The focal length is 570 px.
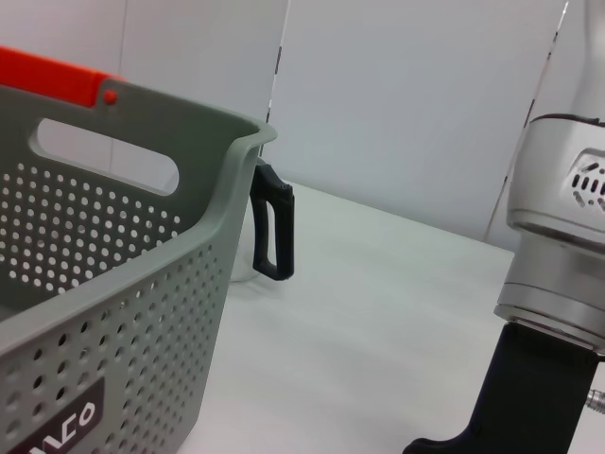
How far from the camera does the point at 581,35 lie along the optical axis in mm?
780

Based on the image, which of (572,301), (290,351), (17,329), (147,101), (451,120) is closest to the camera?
(17,329)

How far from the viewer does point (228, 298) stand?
1.755ft

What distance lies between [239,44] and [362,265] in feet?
1.157

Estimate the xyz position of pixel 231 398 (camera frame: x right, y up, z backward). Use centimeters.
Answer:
(-4.5, -11.7, -40.2)

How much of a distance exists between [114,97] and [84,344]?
0.679 ft

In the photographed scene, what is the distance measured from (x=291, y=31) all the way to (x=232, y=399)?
2.152ft

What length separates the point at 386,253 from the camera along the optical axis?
0.740 metres

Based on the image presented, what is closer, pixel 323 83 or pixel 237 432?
pixel 237 432

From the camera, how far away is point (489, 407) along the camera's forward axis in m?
0.280

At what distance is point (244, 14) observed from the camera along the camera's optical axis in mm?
779

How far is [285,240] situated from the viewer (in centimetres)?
53.7

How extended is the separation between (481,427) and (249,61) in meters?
0.667

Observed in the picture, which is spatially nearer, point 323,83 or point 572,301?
point 572,301

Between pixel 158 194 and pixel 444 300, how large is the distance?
1.262 feet

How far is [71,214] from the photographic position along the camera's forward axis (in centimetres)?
38.9

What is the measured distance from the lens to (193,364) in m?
0.310

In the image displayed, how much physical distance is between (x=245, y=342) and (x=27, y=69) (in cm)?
25.4

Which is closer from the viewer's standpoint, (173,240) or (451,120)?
(173,240)

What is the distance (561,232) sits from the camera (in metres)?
0.269

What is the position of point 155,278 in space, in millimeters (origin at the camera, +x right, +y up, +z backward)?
(-56, -19, -228)

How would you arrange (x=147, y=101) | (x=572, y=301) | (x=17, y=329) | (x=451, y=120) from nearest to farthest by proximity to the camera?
(x=17, y=329)
(x=572, y=301)
(x=147, y=101)
(x=451, y=120)

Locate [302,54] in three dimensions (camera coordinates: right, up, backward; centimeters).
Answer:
(1.1, 27.5, -90.2)
